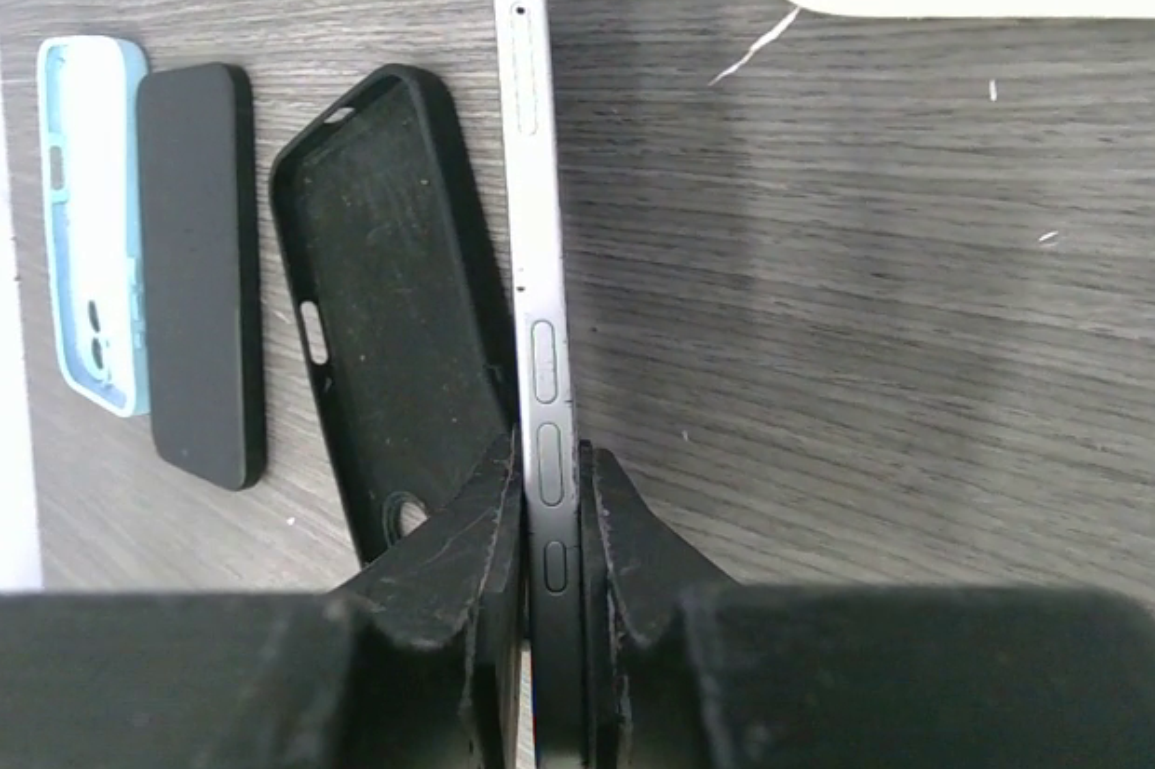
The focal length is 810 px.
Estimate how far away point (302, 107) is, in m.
0.245
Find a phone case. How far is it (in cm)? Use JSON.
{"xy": [92, 67], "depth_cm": 32.8}
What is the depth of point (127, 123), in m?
0.304
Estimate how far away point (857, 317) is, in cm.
14.6
